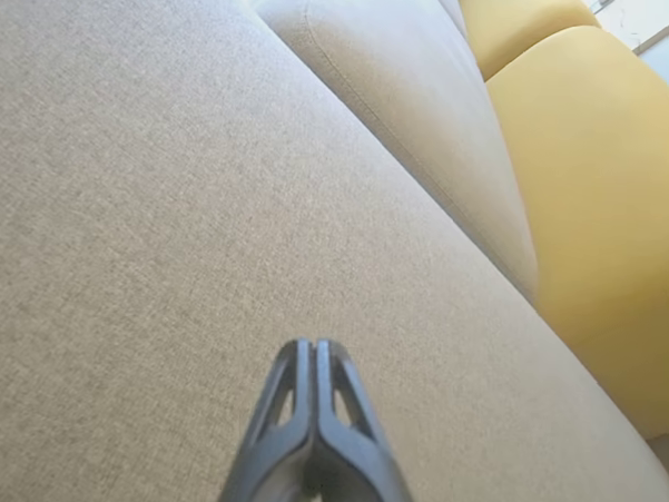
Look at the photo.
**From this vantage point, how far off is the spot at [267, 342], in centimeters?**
Maybe 22.8 centimeters.

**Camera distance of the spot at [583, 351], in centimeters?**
Its depth is about 83.1 centimeters.

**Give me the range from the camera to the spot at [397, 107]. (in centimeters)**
Close to 69.5 centimeters.

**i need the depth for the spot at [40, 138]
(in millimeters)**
About 195 millimeters.

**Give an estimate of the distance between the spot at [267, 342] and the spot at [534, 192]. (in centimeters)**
I get 96.2 centimeters.

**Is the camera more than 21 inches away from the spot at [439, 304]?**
No

